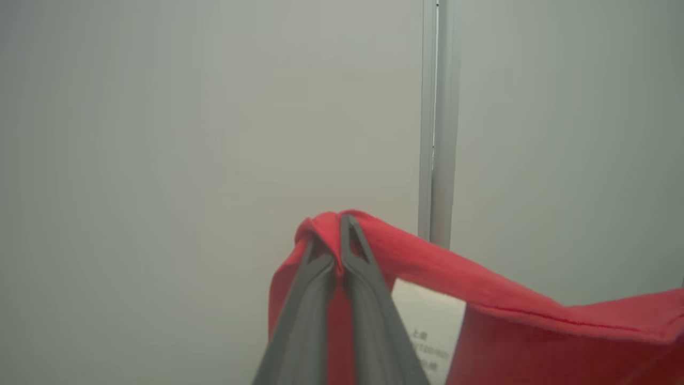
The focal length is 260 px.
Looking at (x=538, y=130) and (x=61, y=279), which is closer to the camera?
(x=61, y=279)

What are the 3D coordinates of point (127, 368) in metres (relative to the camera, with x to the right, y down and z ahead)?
(-0.324, 0.248, 0.380)

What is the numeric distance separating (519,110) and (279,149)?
43.4cm

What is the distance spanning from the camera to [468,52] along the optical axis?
42.9cm

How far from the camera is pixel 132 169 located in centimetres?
34.5

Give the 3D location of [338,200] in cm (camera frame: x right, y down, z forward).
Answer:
(-0.6, -0.7, 44.6)

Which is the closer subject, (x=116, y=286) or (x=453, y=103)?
(x=116, y=286)

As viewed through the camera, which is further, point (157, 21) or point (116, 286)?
point (116, 286)

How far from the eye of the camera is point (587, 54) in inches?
18.51

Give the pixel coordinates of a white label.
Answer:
[427, 325]

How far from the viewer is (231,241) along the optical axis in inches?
15.87

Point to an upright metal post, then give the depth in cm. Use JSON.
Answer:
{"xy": [438, 123], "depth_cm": 45.3}

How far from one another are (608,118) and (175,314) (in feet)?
2.872

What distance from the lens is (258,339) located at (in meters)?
0.440

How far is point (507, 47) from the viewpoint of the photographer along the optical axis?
0.441m

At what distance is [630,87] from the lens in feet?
1.648

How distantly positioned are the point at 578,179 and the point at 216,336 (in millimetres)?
743

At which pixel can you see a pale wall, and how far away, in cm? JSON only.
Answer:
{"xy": [160, 133], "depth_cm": 34.8}

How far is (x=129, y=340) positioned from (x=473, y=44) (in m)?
0.712

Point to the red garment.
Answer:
(534,331)

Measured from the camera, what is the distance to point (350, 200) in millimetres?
450
